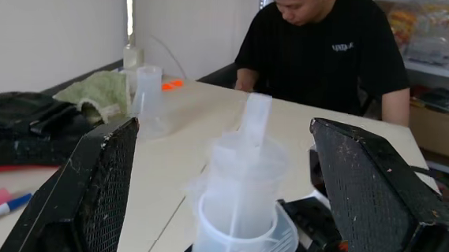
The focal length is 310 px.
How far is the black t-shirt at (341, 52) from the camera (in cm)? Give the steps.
Real size ≈ 46.6 cm
Edges: (253, 69), (395, 43)
Size in pixels = √((395 − 253)² + (69 − 43)²) = 144 px
Depth = focal length × real size ÷ size in pixels = 310 × 46.6 ÷ 144 = 100.3 cm
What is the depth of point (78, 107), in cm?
58.5
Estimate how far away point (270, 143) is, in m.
0.151
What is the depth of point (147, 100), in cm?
59.9
